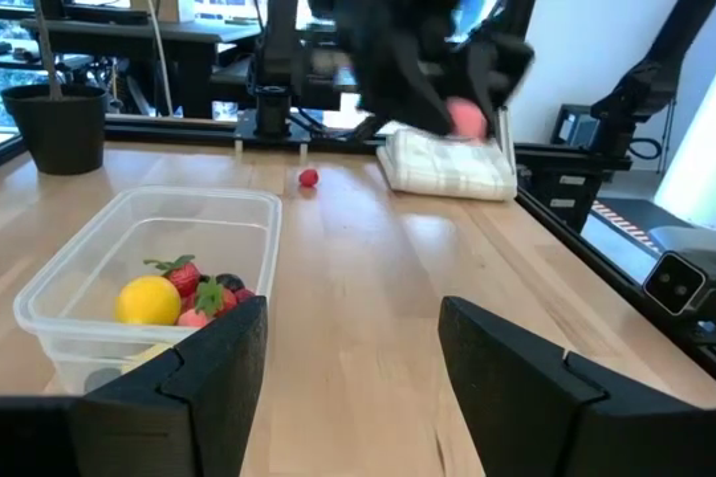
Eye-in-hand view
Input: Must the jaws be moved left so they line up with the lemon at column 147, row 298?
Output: yes
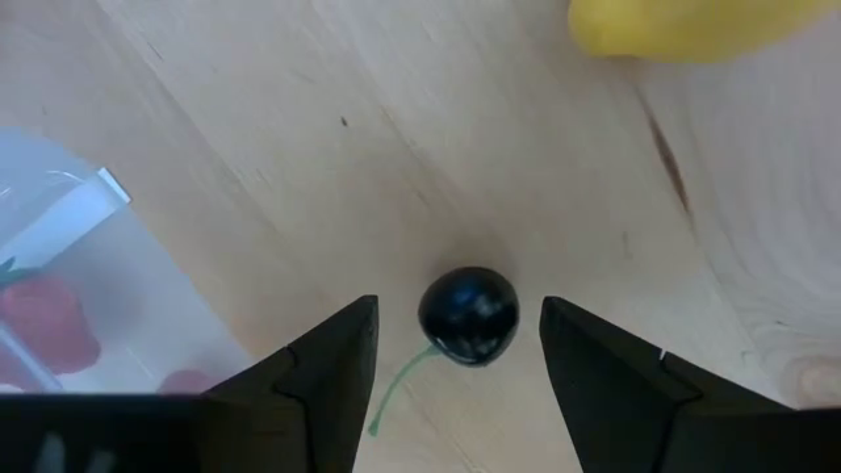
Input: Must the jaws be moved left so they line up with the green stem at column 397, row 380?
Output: yes
